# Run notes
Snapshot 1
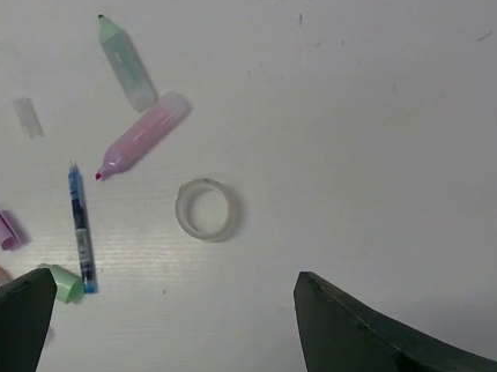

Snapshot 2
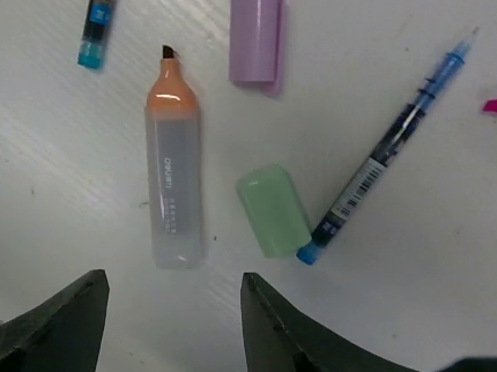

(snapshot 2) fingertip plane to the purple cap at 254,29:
95 millimeters
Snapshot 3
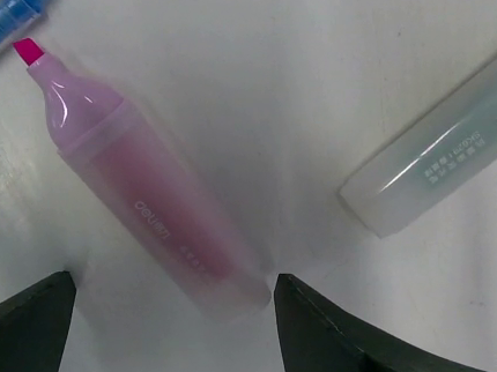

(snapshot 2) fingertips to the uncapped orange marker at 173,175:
77 millimeters
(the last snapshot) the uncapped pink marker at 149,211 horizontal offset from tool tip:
Left: 6 millimeters
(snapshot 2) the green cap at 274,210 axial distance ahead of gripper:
56 millimeters
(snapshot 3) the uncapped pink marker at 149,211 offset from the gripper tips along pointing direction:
7 millimeters
